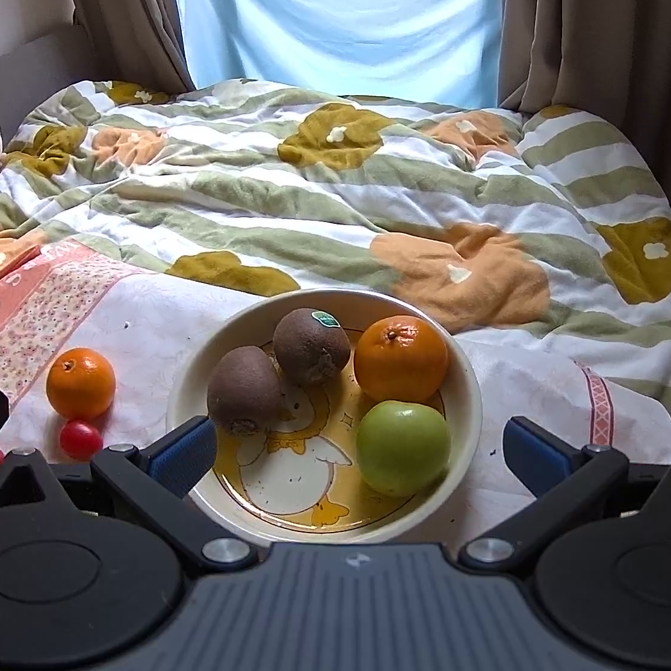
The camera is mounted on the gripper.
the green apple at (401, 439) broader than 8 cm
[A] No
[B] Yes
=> [A]
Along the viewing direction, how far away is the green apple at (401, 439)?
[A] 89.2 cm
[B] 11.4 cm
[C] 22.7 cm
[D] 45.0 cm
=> [C]
